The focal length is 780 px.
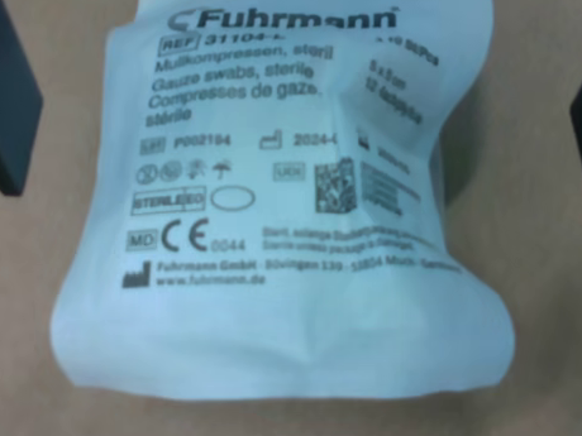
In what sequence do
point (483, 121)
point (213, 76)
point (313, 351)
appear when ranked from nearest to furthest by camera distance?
1. point (313, 351)
2. point (213, 76)
3. point (483, 121)

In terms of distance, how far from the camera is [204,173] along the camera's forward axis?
12.1 cm

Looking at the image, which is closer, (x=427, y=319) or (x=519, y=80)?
(x=427, y=319)

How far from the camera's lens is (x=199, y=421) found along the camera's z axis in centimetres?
13.7

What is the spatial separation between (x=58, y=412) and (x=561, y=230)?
0.098 m

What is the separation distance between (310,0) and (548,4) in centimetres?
6.2

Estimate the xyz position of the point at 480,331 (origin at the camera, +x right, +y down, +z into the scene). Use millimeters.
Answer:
(27, 16, 112)

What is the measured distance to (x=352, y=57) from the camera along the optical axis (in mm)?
128

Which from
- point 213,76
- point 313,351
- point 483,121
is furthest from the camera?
point 483,121

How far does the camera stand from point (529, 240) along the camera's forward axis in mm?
151

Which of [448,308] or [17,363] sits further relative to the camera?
[17,363]

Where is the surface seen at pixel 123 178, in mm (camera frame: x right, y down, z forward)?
(-27, -6, 126)

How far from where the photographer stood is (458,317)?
11.2 centimetres

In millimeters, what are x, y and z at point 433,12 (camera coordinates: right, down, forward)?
(25, -36, 137)

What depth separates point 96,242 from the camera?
0.401 feet

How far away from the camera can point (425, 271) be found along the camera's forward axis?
0.369ft

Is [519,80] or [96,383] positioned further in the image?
[519,80]

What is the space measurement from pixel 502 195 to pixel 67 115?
0.090 metres

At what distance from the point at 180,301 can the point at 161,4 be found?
71 millimetres

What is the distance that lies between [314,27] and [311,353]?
58mm

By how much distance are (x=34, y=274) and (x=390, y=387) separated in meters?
0.074

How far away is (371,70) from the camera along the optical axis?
0.413 ft

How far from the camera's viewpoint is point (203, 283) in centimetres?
11.4
